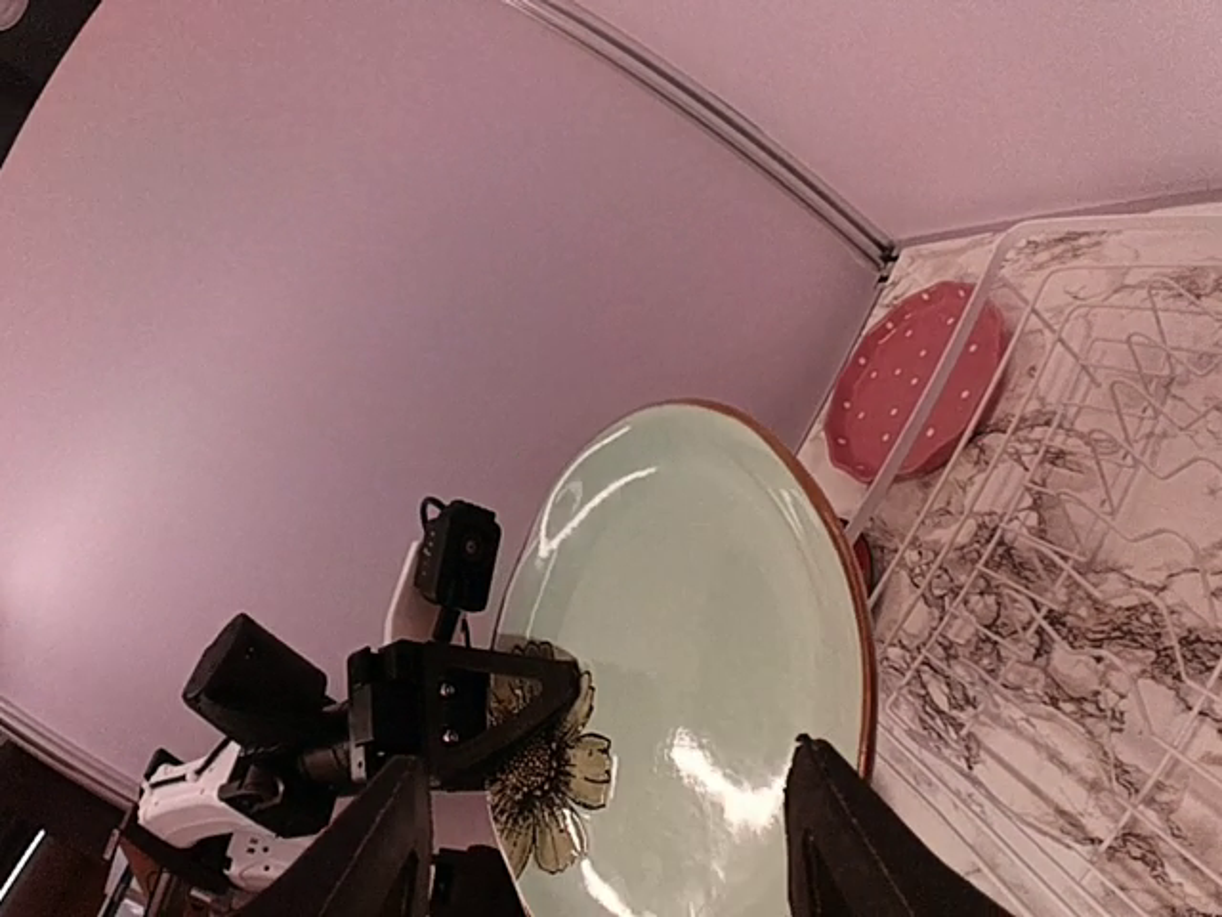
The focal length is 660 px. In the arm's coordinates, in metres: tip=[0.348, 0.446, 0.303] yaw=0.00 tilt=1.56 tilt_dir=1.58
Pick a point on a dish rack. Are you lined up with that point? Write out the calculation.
Dish rack: at (1045, 600)
Going straight down, the gripper lands at: (1141, 907)
Offset right in the image ≈ 0.043 m, ignoring height (the point only appears left of the landing spot because of the viewpoint)
Offset up in the image ≈ 0.180 m
Image right, in the arm's axes = (cos(yaw), sin(yaw)) = (cos(0.00), sin(0.00)) = (1.000, 0.000)
Image up, in the arm's axes = (-sin(yaw), cos(yaw)) = (0.000, 1.000)
Move = offset right × image right + offset up × image up = 0.043 × (1.000, 0.000) + 0.180 × (0.000, 1.000) = (0.043, 0.180) m
Target = tip + move = (0.348, 0.446) + (0.043, 0.180) = (0.391, 0.626) m
Distance to move = √(0.043² + 0.180²) = 0.185 m
Lined up (within 0.02 m)? 0.185 ≥ 0.02, so no
